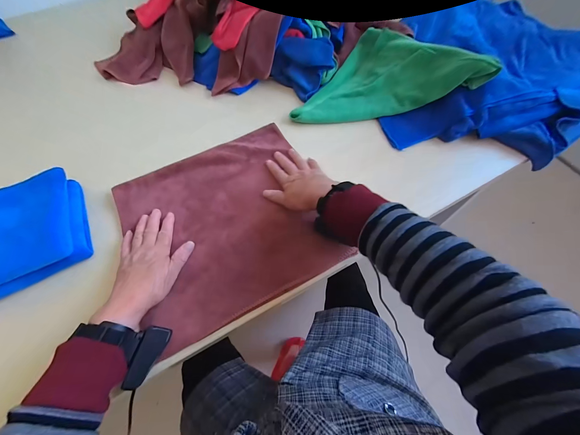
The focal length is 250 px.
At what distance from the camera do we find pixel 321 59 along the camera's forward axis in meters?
0.56

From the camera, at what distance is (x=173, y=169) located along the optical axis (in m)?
0.47

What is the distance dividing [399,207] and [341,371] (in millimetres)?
319

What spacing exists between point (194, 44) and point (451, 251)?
2.438ft

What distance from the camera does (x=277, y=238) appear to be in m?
0.39

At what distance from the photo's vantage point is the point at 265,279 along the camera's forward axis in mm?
367

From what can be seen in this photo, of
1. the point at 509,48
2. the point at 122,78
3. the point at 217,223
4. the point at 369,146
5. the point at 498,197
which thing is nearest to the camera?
the point at 217,223

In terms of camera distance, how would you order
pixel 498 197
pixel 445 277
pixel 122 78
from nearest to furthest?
pixel 445 277 → pixel 122 78 → pixel 498 197

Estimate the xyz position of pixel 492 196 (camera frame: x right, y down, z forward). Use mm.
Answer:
(1153, -118, 1407)

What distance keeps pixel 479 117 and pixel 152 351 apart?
664mm

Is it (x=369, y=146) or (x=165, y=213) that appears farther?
(x=369, y=146)

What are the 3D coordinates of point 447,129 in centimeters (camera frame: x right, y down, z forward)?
(31.0, -17.4, 48.9)

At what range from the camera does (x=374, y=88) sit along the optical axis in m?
0.55

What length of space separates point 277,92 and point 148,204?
379mm

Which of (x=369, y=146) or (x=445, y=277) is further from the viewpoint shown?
(x=369, y=146)

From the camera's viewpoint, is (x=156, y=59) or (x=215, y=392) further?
(x=156, y=59)

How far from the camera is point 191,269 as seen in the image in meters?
0.38

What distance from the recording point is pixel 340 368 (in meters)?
0.43

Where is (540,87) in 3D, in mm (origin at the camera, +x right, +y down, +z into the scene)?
(505, -263, 499)

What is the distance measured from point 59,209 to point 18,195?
6.5 centimetres

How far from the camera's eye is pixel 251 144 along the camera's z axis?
0.50 metres

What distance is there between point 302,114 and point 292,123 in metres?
0.03

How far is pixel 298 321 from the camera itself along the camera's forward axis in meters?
1.04
